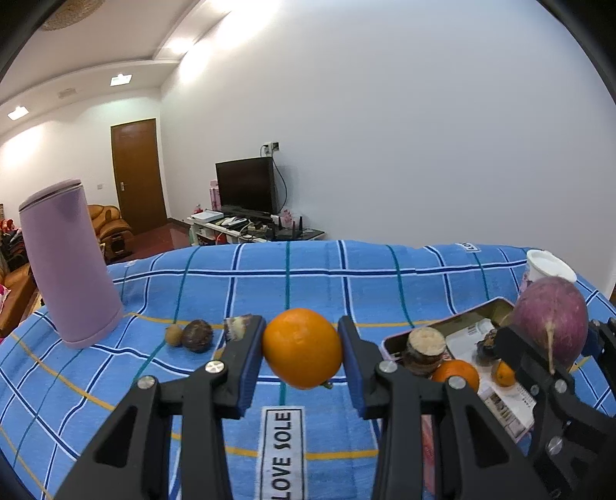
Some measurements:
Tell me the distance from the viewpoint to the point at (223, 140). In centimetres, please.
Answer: I'd estimate 207.8 cm.
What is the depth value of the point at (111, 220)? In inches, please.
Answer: I'd say 101.9 in.
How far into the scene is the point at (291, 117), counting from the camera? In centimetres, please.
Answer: The point at (291, 117) sits about 147.1 cm away.
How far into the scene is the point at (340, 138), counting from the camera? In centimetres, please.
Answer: 130.5 cm or so.
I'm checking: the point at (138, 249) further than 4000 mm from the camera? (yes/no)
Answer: No
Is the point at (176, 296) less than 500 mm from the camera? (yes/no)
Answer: Yes
